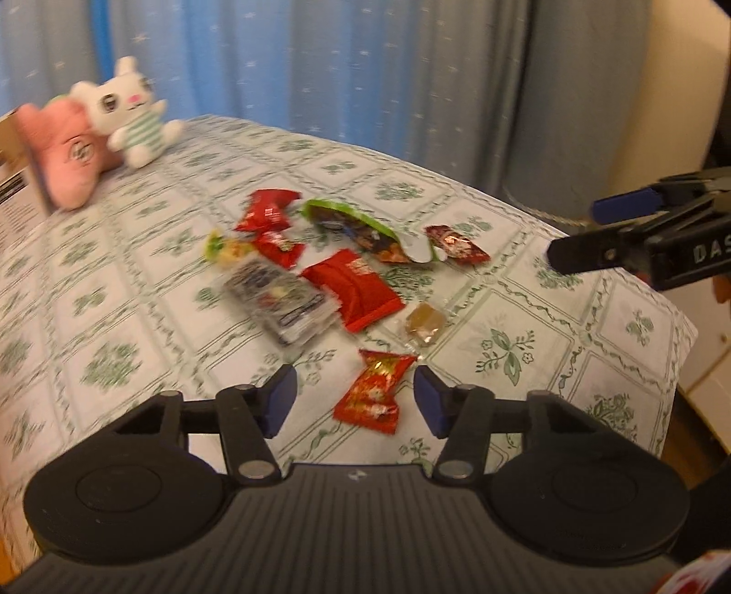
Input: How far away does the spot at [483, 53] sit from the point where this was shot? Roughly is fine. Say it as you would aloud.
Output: Eighty-one centimetres.
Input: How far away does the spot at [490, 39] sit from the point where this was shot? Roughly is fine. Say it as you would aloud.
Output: Seventy-eight centimetres.
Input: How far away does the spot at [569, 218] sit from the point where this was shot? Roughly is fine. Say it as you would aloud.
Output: One hundred three centimetres.
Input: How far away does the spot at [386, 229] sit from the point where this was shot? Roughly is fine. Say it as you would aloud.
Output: Twenty-four centimetres.
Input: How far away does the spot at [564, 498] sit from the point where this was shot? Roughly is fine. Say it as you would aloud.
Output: Four centimetres.
